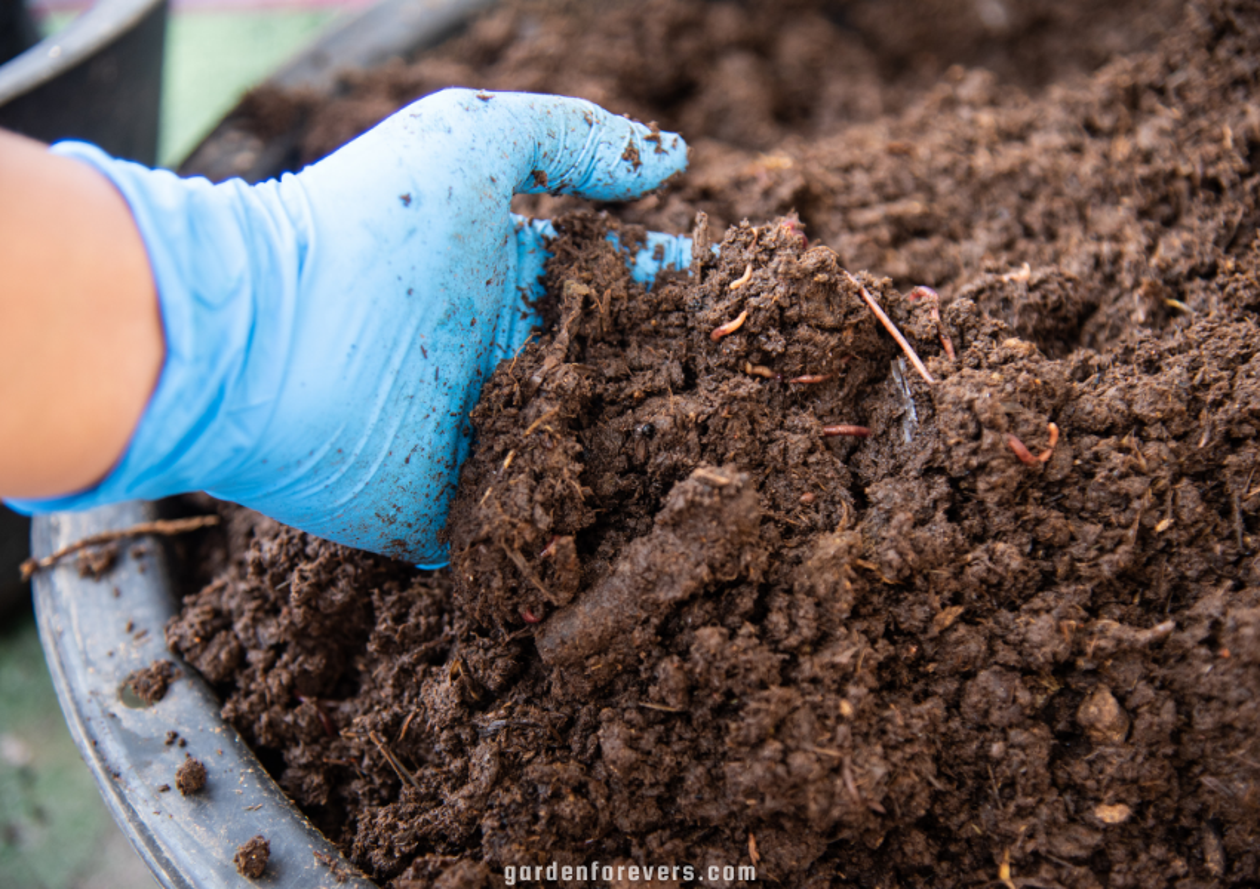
the small root seen at (120, 537) range from camera ... 259 millimetres.
the small root seen at (120, 537) overall length ... 60 millimetres.
